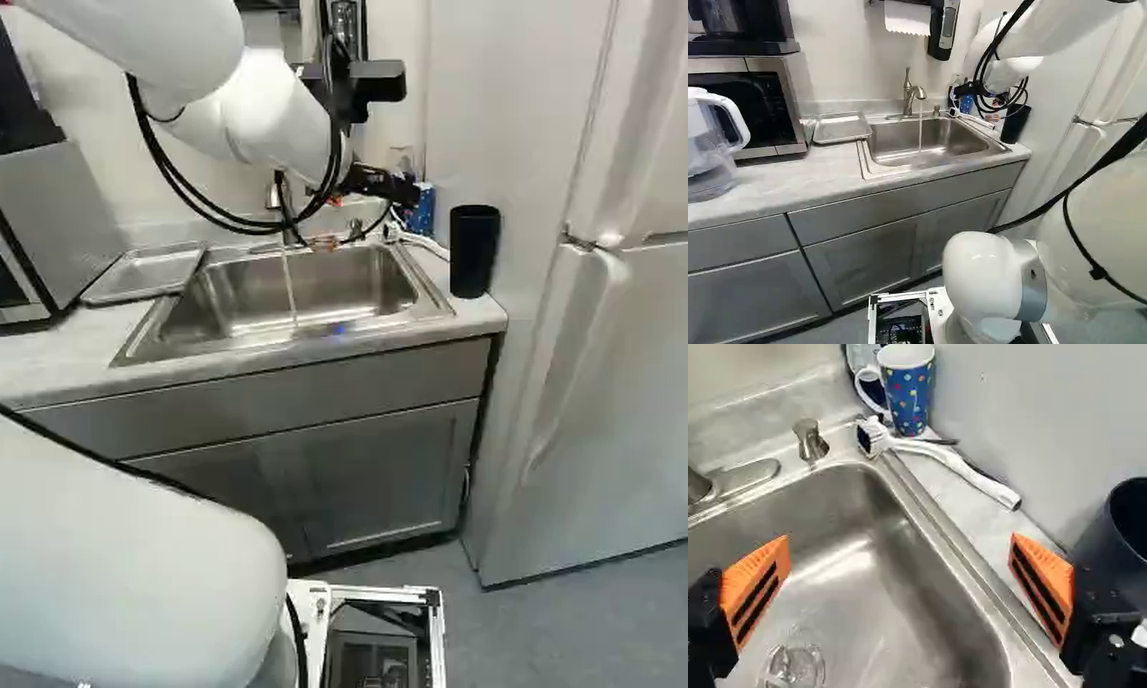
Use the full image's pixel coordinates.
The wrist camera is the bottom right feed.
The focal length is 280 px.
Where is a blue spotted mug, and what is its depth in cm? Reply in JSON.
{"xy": [909, 395], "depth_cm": 43.9}
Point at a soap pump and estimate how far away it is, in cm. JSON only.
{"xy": [810, 440], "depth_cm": 47.3}
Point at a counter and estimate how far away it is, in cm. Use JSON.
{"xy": [950, 495], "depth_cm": 42.3}
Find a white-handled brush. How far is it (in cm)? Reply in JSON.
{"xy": [950, 463], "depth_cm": 44.1}
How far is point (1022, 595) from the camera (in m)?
0.323
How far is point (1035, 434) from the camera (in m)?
0.323
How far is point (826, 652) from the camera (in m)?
0.484
